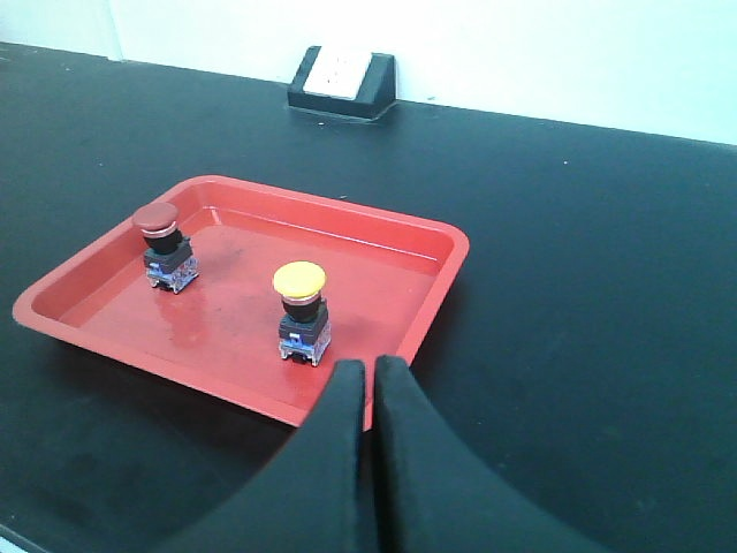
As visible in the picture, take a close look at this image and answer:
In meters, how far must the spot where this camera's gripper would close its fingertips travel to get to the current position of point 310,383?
0.32

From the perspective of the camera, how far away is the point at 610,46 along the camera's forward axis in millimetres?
735

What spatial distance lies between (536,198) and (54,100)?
781 mm

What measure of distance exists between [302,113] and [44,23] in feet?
2.16

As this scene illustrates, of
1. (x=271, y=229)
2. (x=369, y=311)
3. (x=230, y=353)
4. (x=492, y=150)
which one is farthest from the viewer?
(x=492, y=150)

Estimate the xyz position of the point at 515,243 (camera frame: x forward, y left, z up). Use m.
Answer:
(0.578, -0.151, 0.015)

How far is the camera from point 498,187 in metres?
0.67

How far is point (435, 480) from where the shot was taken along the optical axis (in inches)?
2.89

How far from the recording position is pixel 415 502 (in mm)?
68

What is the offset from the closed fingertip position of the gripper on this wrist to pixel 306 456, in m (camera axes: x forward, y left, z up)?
(-0.041, 0.008, 0.003)

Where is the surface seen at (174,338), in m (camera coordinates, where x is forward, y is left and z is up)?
(0.477, 0.160, -0.066)

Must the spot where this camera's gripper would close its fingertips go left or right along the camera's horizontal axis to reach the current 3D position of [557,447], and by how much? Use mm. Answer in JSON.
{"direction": "right", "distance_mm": 129}

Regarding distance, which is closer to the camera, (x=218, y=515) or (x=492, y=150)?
(x=218, y=515)

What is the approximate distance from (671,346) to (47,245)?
0.60 metres

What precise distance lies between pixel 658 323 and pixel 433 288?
0.623 ft

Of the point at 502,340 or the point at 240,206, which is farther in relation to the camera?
the point at 240,206

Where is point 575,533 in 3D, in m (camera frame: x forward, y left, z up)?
(0.061, -0.022, -0.029)

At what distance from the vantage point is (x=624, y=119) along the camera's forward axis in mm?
778

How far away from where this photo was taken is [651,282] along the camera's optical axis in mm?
522

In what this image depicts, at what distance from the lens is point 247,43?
96.7 centimetres

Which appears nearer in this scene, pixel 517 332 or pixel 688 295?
pixel 517 332

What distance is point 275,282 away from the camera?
414mm

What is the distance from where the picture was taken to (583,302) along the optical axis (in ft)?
1.65

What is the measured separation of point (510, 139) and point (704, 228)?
0.883 ft

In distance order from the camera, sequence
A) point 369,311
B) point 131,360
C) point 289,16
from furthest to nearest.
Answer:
point 289,16, point 369,311, point 131,360

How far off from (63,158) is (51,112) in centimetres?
18.5

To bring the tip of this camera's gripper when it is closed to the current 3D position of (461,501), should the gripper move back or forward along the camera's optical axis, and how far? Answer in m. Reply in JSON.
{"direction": "back", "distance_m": 0.052}
